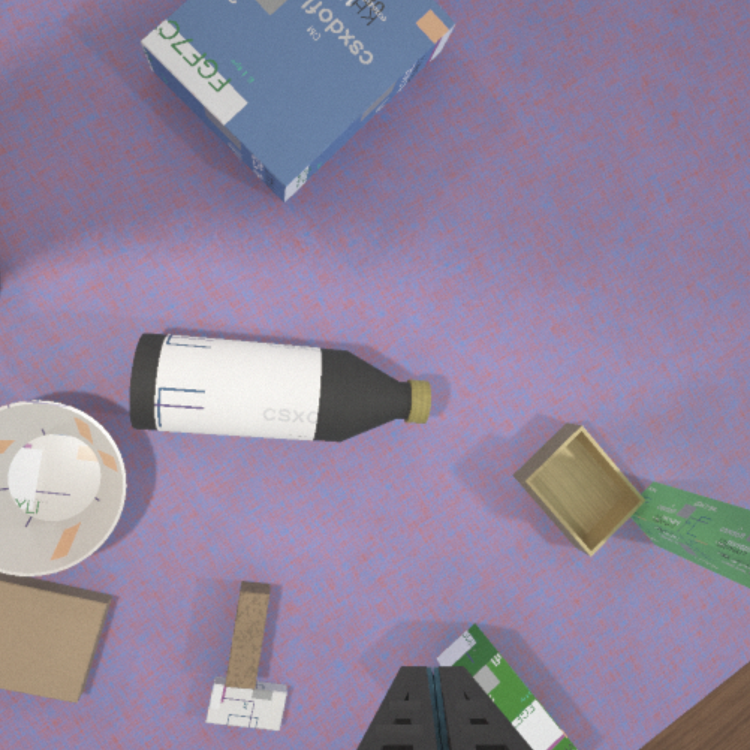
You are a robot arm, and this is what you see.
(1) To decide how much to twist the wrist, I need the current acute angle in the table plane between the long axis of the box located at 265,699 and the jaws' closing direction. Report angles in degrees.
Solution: 12°
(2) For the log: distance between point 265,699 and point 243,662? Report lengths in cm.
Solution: 3.7 cm
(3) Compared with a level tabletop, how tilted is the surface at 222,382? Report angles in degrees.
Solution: 7°
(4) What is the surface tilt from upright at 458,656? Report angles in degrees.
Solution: 0°
